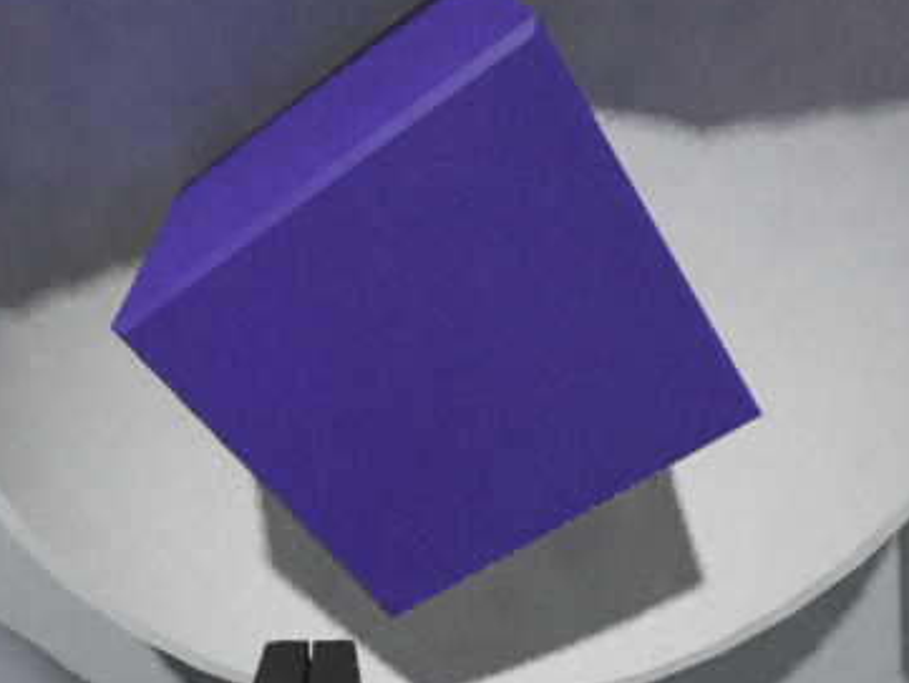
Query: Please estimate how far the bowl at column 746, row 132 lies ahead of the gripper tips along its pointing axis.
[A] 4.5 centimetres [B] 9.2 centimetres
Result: A
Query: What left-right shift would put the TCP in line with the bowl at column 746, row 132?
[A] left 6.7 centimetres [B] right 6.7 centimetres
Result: B
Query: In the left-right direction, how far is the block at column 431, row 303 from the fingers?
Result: Right 1.5 centimetres
